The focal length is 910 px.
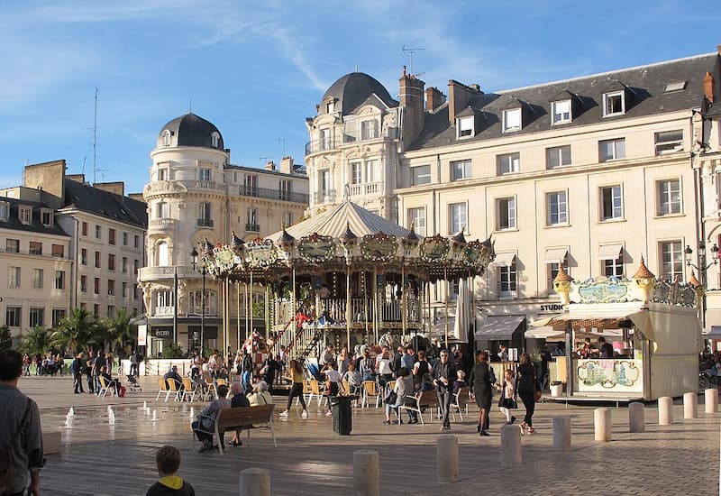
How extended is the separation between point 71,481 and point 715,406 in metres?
15.7

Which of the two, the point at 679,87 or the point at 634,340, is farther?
the point at 679,87

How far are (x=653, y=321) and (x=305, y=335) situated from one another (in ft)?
33.8

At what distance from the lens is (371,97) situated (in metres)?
50.8

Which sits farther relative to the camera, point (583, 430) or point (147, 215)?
point (147, 215)

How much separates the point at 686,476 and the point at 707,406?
1066cm

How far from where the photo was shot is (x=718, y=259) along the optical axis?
3934 centimetres

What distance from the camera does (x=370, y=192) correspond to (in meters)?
49.4

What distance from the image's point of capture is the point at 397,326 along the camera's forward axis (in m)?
28.0

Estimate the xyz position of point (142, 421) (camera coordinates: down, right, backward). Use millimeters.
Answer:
(3776, -4738, -19859)

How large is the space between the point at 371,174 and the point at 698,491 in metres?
40.0

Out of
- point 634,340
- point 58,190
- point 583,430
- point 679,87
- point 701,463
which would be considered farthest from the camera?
point 58,190

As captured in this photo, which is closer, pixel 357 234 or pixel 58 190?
pixel 357 234

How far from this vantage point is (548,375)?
3259 centimetres

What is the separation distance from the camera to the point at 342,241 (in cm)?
2533

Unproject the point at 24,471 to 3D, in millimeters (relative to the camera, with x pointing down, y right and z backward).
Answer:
(1546, -2327, -6324)

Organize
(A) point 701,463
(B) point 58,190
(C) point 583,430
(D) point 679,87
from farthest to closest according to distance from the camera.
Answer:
(B) point 58,190
(D) point 679,87
(C) point 583,430
(A) point 701,463

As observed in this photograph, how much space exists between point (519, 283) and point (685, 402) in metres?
25.4

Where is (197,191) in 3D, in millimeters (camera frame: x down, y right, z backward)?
(-3822, -11038, -61906)

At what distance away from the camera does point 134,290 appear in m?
72.0

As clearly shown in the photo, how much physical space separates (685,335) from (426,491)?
1873cm

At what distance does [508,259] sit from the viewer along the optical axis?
45500mm

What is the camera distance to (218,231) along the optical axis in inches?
2484
